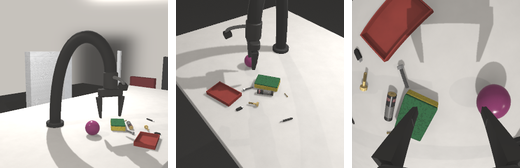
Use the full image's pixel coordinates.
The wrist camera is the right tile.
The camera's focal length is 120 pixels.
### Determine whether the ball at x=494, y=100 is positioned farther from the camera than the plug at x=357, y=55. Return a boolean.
false

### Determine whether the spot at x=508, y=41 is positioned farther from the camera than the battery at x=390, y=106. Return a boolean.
false

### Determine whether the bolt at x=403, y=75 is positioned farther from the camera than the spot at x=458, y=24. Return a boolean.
true

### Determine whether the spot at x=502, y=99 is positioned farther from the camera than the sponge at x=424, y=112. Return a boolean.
false

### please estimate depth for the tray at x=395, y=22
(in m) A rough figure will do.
about 0.20 meters

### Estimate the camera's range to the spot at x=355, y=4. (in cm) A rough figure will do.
about 19 centimeters

